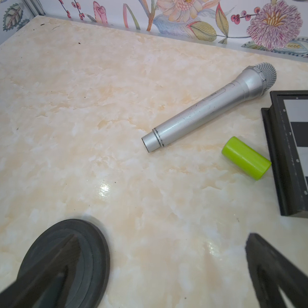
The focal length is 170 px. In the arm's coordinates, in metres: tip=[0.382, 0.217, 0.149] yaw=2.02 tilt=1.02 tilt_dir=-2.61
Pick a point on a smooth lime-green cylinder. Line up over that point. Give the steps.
Smooth lime-green cylinder: pixel (245, 158)
Spot straight below the gripper: (177, 254)
Error right in the picture ≈ 0.098 m
Error up in the picture ≈ 0.106 m
Picture right, in the arm's axes = (cos(yaw), sin(yaw)) = (cos(2.02), sin(2.02)) = (-0.434, 0.901)
Picture up, in the arm's axes = (-sin(yaw), cos(yaw)) = (-0.901, -0.434)
Move = error right × picture right + error up × picture up = 0.098 × (-0.434, 0.901) + 0.106 × (-0.901, -0.434) = (-0.138, 0.042) m
Goal = tip + move = (0.382, 0.217) + (-0.138, 0.042) = (0.244, 0.259) m
Length of the move = √((-0.138)² + 0.042²) = 0.144 m
Lined up already (within 0.02 m)? 0.144 ≥ 0.02, so no
